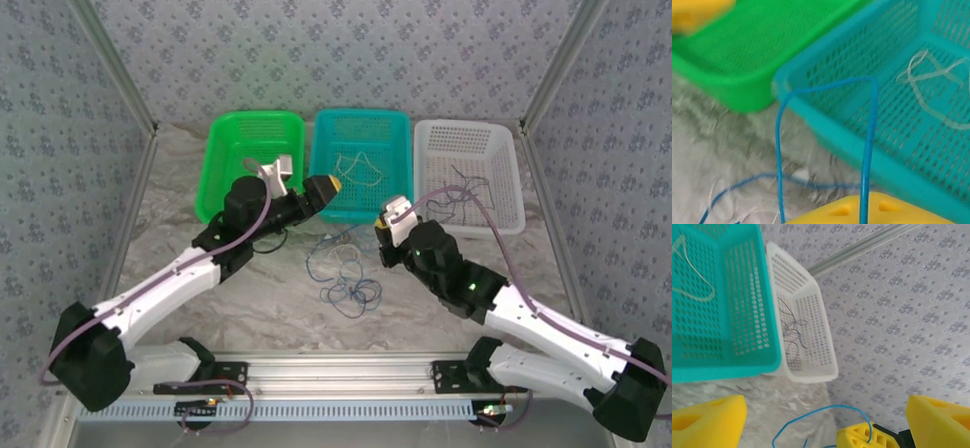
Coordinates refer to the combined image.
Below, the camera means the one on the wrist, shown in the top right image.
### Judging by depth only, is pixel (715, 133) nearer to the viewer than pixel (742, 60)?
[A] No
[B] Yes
B

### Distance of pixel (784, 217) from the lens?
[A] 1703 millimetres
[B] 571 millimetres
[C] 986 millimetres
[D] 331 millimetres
D

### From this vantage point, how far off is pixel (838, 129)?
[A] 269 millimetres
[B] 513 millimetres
A

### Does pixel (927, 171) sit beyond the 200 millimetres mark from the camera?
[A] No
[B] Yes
B

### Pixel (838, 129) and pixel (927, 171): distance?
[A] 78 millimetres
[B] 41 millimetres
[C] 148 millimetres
C

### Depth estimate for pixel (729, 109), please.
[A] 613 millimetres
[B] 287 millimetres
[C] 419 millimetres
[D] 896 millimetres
C

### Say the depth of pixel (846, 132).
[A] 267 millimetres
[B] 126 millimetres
A

